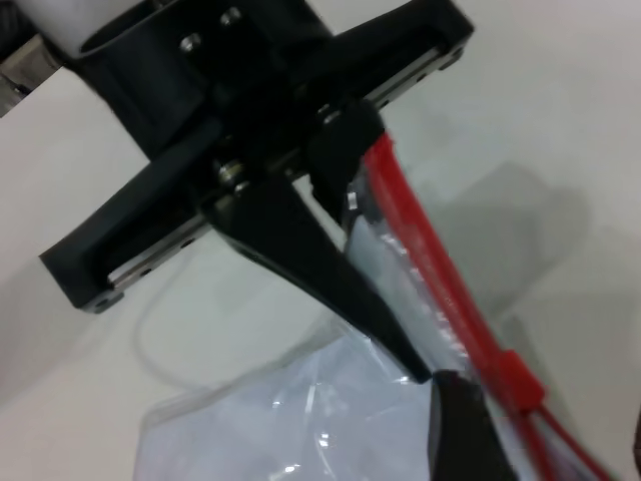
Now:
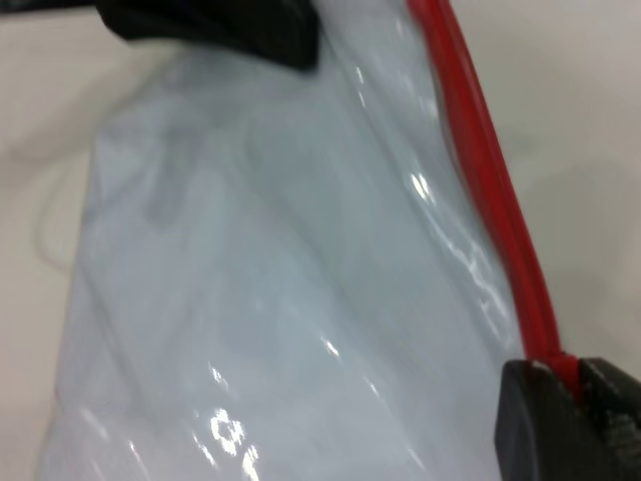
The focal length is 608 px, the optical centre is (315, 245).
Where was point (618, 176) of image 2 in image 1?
out of view
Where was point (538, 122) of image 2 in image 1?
out of view
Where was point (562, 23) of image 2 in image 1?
out of view
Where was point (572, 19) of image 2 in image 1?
out of view
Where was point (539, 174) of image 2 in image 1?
out of view
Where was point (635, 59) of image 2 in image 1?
out of view
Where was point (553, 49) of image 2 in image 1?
out of view
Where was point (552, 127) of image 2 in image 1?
out of view
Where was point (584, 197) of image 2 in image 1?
out of view
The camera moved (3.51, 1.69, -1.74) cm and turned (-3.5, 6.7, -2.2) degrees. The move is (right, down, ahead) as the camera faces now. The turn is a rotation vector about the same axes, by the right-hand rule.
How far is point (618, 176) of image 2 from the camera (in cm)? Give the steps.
Same point in image 1: out of view, so can't triangulate
Depth ≈ 17.0 cm
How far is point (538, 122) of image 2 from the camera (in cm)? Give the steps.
Same point in image 1: out of view, so can't triangulate
Depth ≈ 19.0 cm
